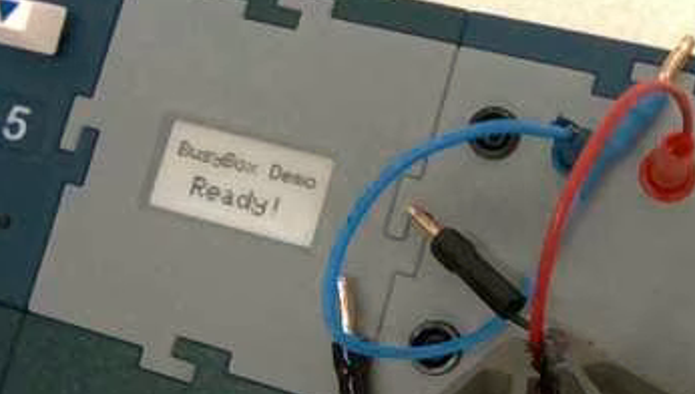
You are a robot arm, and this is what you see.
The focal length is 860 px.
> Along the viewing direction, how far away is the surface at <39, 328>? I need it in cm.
25.0 cm
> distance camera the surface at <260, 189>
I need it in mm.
237 mm
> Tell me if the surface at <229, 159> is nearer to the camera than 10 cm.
nope
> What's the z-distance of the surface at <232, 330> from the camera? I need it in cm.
23.3 cm
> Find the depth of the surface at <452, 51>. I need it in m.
0.225 m
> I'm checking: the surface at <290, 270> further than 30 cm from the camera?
nope
